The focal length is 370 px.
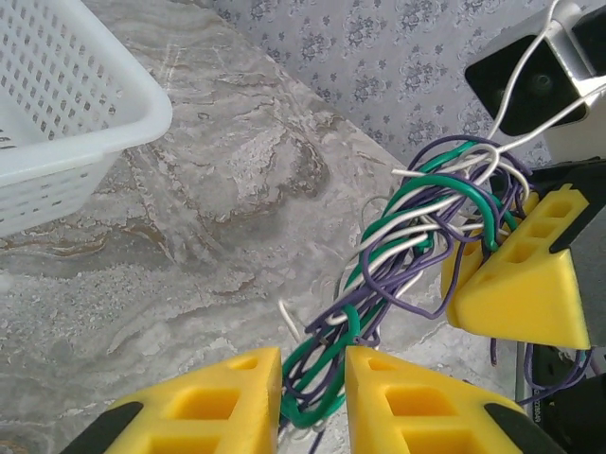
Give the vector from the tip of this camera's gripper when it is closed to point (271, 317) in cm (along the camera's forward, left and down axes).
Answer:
(19.6, 3.0, 3.5)

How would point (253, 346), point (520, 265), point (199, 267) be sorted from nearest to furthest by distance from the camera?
point (520, 265) < point (253, 346) < point (199, 267)

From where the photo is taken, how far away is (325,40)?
0.610 meters

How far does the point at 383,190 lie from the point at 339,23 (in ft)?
0.972

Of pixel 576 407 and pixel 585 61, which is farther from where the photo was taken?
pixel 576 407

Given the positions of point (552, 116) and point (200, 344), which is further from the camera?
point (200, 344)

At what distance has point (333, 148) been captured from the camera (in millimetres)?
501

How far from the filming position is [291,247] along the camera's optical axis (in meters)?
0.347

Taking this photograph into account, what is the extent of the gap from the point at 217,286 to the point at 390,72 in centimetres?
46.6

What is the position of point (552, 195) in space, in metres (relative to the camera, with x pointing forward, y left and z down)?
(0.141, -0.094, -0.012)

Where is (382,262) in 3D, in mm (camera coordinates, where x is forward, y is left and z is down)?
(113, -23, 11)

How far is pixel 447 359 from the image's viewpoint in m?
0.352

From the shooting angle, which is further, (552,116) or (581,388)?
(581,388)

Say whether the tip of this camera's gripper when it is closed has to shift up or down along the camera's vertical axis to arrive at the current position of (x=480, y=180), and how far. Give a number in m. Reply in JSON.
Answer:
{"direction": "up", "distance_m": 0.051}

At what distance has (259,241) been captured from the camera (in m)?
0.333

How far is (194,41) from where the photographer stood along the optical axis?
0.506 meters

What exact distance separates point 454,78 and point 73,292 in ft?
1.818

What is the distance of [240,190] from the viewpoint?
363mm

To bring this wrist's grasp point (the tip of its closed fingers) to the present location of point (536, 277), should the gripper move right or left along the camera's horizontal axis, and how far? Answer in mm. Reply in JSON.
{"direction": "right", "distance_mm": 72}

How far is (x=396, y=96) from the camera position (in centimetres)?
60.0

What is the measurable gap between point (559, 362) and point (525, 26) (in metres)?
0.409

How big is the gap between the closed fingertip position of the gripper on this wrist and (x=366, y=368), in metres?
0.020

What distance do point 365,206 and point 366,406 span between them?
1.262ft

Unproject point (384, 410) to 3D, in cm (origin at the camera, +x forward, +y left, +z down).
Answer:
(6.2, -1.3, 3.1)

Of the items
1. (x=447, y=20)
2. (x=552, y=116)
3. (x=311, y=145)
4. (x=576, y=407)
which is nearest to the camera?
(x=552, y=116)

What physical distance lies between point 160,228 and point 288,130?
23.9 centimetres

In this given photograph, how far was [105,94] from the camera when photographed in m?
0.229
